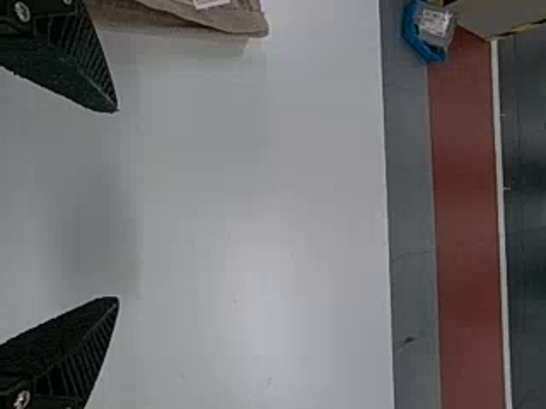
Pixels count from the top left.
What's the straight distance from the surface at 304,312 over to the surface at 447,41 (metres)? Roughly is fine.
It's about 2.01 metres.
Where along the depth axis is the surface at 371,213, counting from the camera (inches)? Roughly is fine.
It's about 15 inches away.
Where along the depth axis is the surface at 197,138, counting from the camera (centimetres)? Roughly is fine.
Approximately 26 centimetres.
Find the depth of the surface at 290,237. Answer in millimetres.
It's roughly 311 millimetres from the lens.
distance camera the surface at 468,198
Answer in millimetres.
The surface at 468,198 sits about 2276 millimetres away.
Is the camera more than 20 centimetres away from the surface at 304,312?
yes
